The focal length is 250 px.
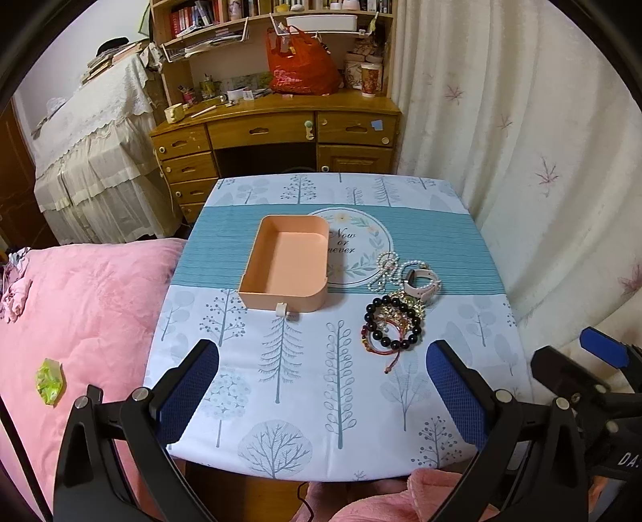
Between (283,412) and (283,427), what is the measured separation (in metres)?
0.021

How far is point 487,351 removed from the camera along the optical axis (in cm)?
32.9

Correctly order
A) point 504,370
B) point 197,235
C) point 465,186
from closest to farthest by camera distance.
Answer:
point 504,370 < point 197,235 < point 465,186

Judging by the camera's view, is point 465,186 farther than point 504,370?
Yes

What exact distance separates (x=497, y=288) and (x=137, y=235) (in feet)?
5.966

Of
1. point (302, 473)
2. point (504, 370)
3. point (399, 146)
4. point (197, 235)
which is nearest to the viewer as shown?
point (302, 473)

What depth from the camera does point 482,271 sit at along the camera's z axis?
42.4 cm

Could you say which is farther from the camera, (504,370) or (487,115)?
(487,115)

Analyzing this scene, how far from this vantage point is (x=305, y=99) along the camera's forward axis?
0.895 metres

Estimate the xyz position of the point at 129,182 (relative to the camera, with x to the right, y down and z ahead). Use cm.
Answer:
(-103.4, -48.8, 97.5)

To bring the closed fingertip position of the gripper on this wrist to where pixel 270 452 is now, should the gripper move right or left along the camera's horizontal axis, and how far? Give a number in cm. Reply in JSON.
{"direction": "left", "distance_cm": 6.6}

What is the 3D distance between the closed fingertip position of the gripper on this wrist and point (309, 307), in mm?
247

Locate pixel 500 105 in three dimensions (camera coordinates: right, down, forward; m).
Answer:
(0.387, -0.357, 0.327)

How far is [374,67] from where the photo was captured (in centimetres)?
80.6

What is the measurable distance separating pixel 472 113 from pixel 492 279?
0.426 metres

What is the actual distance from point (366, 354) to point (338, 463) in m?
0.165

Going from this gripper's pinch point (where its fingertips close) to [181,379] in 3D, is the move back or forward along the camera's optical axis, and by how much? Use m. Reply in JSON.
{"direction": "back", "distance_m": 0.055}

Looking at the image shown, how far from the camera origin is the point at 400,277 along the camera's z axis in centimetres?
41.6

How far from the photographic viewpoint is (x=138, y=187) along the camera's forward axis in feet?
3.310

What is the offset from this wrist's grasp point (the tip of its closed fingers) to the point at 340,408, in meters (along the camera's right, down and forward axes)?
(0.028, 0.150, 0.169)

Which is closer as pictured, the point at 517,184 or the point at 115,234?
the point at 517,184

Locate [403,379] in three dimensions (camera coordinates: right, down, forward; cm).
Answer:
(12.1, 15.4, 31.8)

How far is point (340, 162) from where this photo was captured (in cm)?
103.7

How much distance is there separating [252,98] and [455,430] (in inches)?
54.23

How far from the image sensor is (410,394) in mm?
304

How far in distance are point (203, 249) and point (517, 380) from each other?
654mm

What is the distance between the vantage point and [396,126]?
870 millimetres
